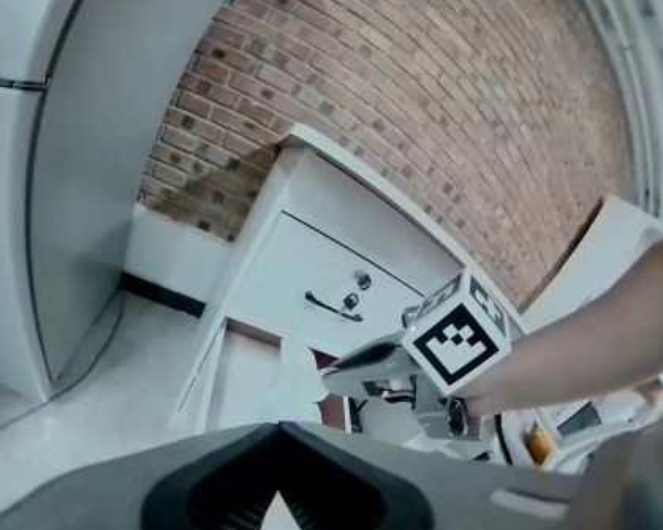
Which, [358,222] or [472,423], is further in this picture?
[358,222]

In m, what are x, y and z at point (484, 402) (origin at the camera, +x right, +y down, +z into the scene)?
(0.155, 0.124, 0.197)

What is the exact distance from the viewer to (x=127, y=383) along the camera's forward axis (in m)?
0.482

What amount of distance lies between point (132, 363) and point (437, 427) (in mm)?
821

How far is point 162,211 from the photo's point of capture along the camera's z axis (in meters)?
0.720

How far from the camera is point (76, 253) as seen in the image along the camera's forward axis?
13.65 inches

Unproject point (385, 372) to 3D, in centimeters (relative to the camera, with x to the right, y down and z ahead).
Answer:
(5.6, 10.3, 22.1)

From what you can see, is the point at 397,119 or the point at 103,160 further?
the point at 397,119

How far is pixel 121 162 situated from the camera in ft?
1.396

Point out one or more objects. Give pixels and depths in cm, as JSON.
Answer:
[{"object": "brick wall", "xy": [405, 113], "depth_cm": 80.2}, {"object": "drawer", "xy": [246, 385], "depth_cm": 43.6}]

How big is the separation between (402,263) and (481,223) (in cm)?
96.7

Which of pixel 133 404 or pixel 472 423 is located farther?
pixel 133 404

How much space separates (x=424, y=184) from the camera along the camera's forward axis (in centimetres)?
94.4

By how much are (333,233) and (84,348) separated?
2.622 feet

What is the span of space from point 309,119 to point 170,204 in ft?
1.800

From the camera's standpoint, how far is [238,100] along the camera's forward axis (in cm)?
65.0

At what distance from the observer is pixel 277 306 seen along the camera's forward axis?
0.369m

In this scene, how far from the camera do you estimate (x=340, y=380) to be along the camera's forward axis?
245 millimetres
